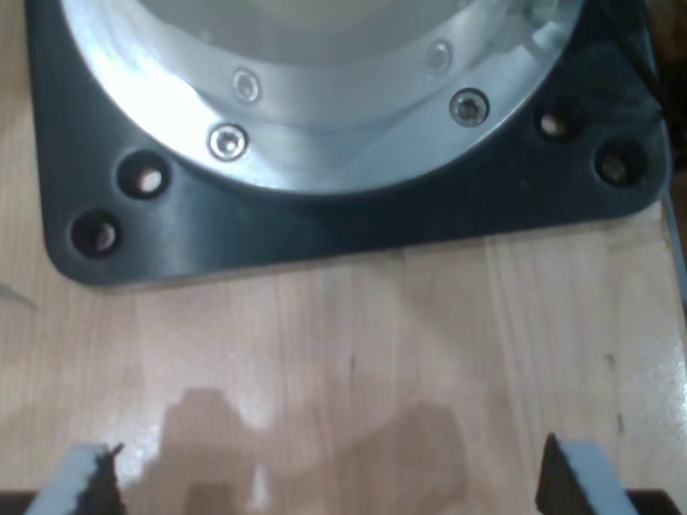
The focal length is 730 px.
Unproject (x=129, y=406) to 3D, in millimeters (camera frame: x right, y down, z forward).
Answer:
(-50, 34, 171)

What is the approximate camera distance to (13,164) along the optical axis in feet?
0.59

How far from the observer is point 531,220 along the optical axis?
0.17 m

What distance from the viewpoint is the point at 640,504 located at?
0.361 ft

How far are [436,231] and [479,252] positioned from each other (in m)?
0.01

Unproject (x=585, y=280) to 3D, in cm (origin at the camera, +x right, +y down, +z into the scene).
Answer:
(5.6, 0.5, 17.1)

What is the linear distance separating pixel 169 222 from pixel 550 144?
0.09 metres

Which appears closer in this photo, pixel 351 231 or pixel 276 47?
pixel 276 47

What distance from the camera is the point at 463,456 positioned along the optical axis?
16.7cm

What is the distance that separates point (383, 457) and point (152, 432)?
5.4cm

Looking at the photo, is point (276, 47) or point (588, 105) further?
point (588, 105)

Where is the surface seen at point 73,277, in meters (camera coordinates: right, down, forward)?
(-0.062, 0.005, 0.170)

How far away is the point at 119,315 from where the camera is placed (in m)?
0.17

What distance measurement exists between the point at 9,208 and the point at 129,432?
61 mm

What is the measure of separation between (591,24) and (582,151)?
0.099 feet

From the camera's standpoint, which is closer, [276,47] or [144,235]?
[276,47]

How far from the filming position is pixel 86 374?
0.17m

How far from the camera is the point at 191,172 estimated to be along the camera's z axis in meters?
0.17

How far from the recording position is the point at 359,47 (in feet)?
0.47

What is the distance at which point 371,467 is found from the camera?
168mm

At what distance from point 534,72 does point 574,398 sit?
2.90 inches
